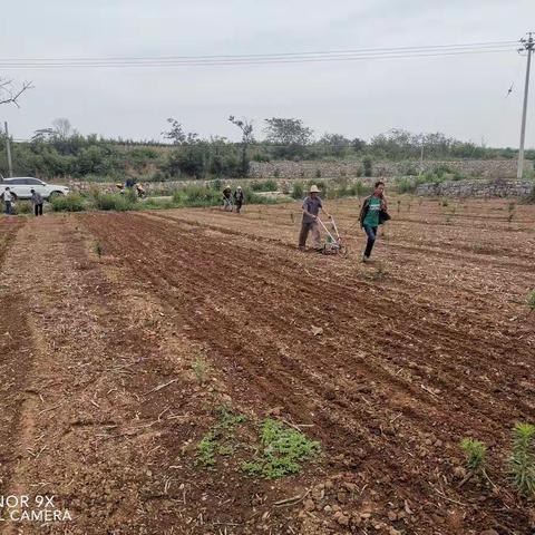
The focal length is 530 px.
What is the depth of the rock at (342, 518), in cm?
321.9
